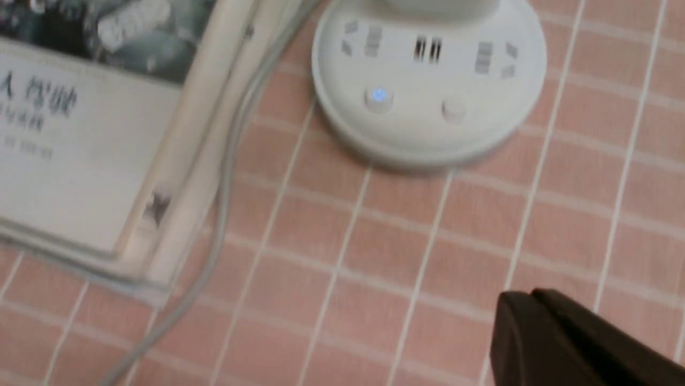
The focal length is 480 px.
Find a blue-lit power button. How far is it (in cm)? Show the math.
Location: (379, 97)
Edges: (365, 99), (393, 99)
Size in pixels = 393 - 365 = 28 px
True size: about 1.6 cm
Distance from the camera = focal length * true size / size in pixels = 480 * 1.6 / 28 = 27.4 cm
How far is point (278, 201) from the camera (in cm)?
29.9
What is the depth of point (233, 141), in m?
0.297
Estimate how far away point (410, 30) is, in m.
0.281
